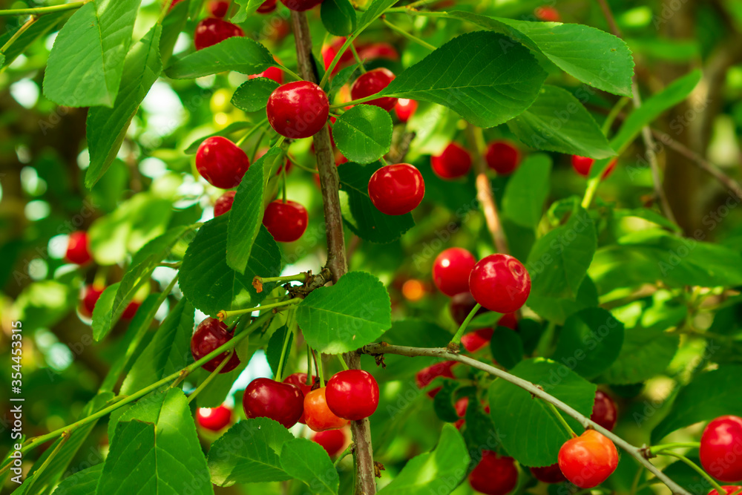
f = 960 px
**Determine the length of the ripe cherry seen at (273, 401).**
Roughly 2.0 cm at its longest.

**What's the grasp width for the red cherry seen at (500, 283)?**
Best guess: 2.0 cm.

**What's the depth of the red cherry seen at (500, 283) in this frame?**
I'd say 30.9 cm.

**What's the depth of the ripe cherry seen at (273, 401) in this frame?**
It's about 31.5 cm away.

